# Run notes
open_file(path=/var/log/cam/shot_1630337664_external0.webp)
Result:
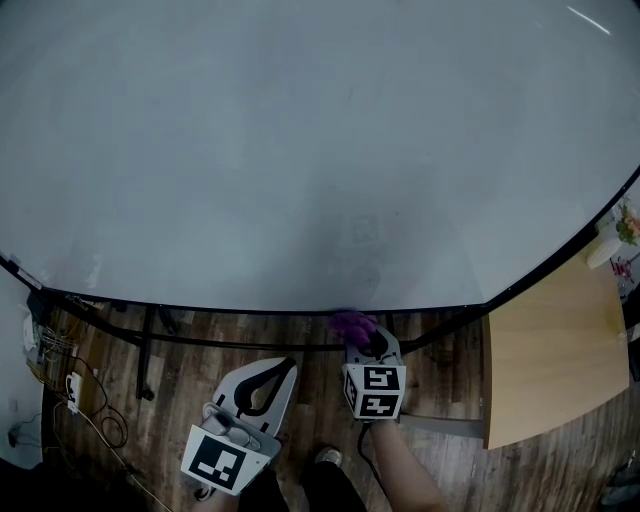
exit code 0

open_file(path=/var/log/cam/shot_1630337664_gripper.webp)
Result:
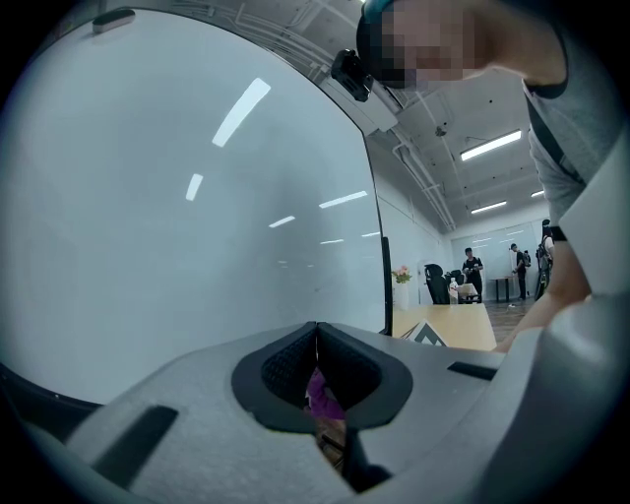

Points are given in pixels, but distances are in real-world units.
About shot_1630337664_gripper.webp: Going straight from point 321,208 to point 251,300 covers twenty-two centimetres.
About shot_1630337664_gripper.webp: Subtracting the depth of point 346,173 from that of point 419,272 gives one hundred ninety-eight centimetres.
